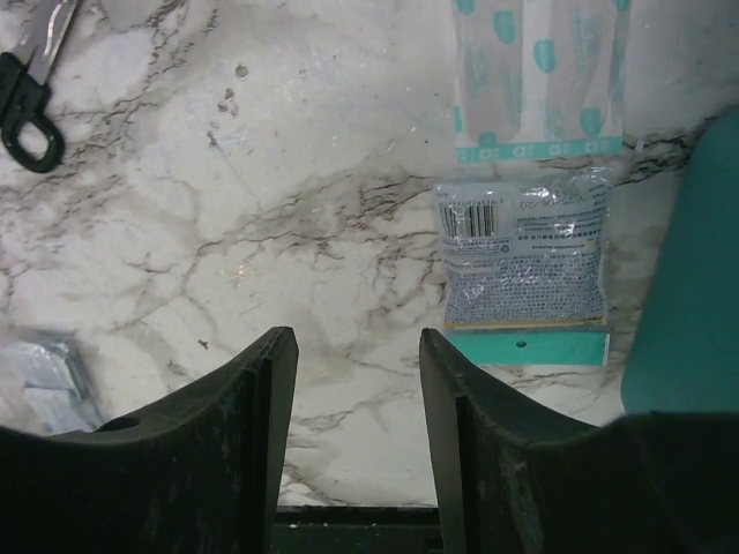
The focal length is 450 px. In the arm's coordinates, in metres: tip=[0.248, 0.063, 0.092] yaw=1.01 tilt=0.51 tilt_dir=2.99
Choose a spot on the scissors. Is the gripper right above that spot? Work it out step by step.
Scissors: pixel (27, 66)
Going straight down, the gripper lands at: (397, 256)
Gap right in the image: about -0.178 m
Gap up in the image: about 0.089 m
Image right, in the arm's axes = (cos(yaw), sin(yaw)) = (cos(1.01), sin(1.01)) = (0.532, 0.847)
Image up, in the arm's axes = (-sin(yaw), cos(yaw)) = (-0.847, 0.532)
Move = gap right * image right + gap up * image up = -0.178 * (0.532, 0.847) + 0.089 * (-0.847, 0.532) = (-0.170, -0.103) m
Goal = tip + move = (0.248, 0.063) + (-0.170, -0.103) = (0.078, -0.040) m
Distance to move = sqrt((-0.170)^2 + (-0.103)^2) = 0.199 m
Lined up (within 0.02 m)? 0.199 >= 0.02, so no
